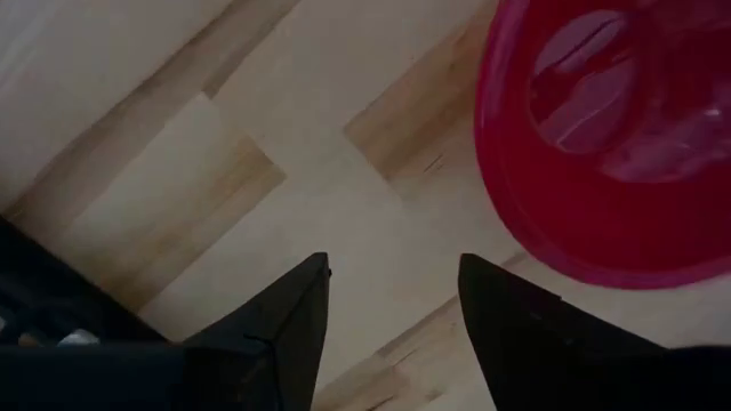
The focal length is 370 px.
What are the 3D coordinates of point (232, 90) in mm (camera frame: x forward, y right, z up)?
(142, -52, 46)

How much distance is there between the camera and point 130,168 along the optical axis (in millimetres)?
150

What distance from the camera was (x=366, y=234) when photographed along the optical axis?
164mm

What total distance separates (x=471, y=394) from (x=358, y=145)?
0.145 meters

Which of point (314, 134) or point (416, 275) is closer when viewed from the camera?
point (314, 134)

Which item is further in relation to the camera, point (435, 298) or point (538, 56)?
point (435, 298)

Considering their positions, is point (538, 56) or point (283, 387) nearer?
point (283, 387)

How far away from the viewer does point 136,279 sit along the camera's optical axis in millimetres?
166

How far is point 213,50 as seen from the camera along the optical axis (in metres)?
0.137

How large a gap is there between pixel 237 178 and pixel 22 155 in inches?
3.33

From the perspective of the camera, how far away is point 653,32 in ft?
0.457

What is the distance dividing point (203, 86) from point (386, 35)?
0.237 ft

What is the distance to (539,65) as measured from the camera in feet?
0.466

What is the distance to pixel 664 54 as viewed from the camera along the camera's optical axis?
0.465 feet

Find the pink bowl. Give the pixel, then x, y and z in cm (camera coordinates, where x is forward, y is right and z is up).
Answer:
(618, 136), at (15.1, 10.3, 3.0)

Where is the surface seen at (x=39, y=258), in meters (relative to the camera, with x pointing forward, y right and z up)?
(0.155, -0.139, -0.021)

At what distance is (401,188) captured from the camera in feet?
0.517
